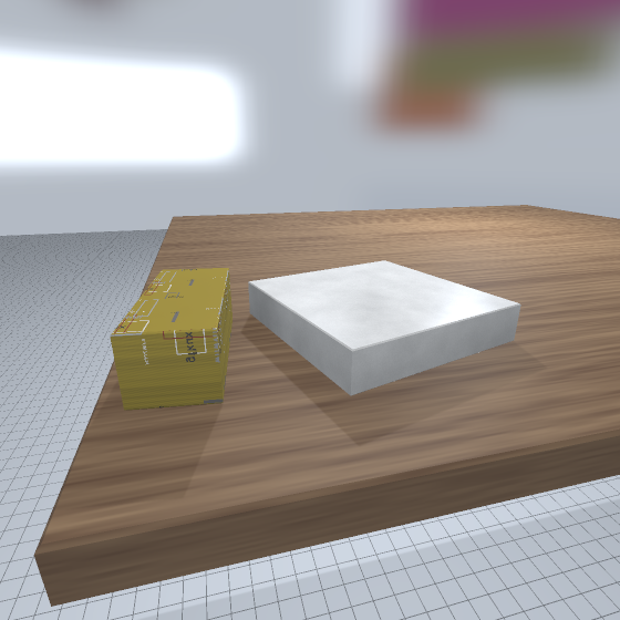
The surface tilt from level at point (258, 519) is 90 deg.
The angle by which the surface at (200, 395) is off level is 90 deg.
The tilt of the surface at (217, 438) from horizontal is 0 deg.
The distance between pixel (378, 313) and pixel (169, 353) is 13.0 cm.
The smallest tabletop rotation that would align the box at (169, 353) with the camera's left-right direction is 82 deg.
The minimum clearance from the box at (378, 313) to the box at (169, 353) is 1.7 cm.
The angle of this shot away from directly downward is 69 deg.
